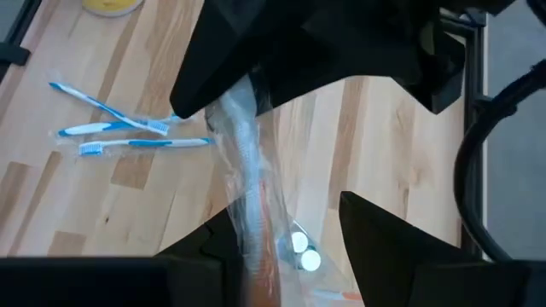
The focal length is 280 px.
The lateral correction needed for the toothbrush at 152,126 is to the left.
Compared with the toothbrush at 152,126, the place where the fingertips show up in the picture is lower.
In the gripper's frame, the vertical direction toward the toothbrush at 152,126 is down.
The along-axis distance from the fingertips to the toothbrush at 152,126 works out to 0.288 meters.
